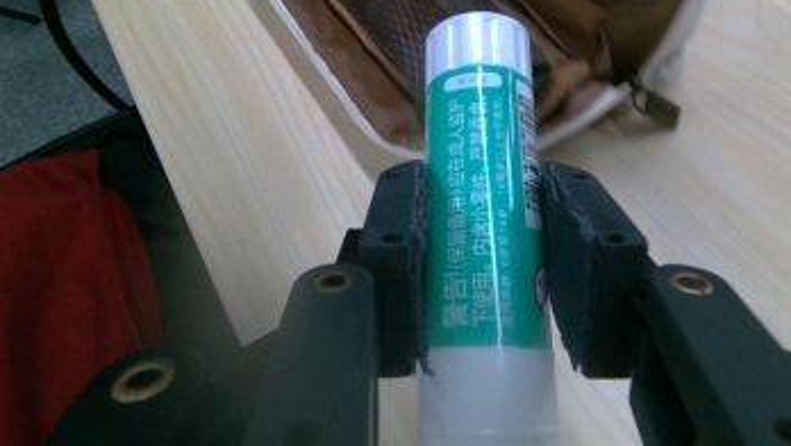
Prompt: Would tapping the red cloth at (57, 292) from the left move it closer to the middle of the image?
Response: Yes.

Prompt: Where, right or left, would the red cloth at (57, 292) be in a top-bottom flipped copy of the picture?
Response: Left.

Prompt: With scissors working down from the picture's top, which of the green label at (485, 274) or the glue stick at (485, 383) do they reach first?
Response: The green label.

